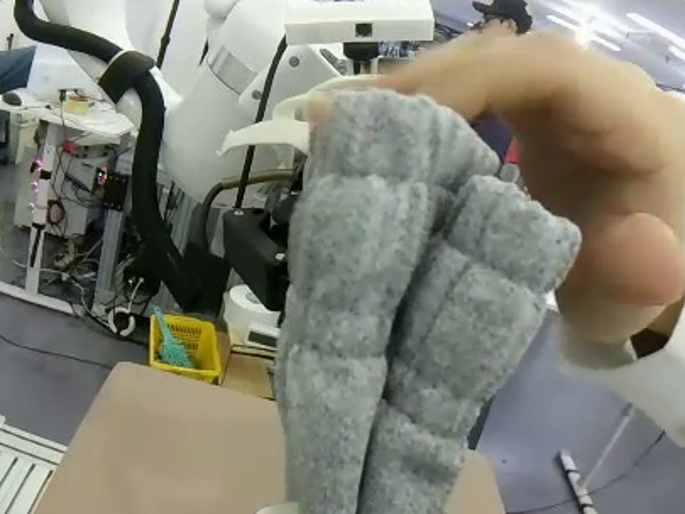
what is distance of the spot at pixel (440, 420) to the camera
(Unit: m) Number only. 0.09
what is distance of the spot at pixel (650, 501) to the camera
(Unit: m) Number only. 2.34
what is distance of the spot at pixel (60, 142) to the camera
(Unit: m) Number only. 2.13
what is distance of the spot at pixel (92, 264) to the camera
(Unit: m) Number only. 2.67
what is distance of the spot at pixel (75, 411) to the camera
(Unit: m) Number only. 1.89
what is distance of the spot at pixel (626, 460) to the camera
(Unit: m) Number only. 2.63
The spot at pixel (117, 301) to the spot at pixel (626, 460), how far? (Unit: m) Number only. 2.45
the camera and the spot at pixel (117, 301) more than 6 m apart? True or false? False.
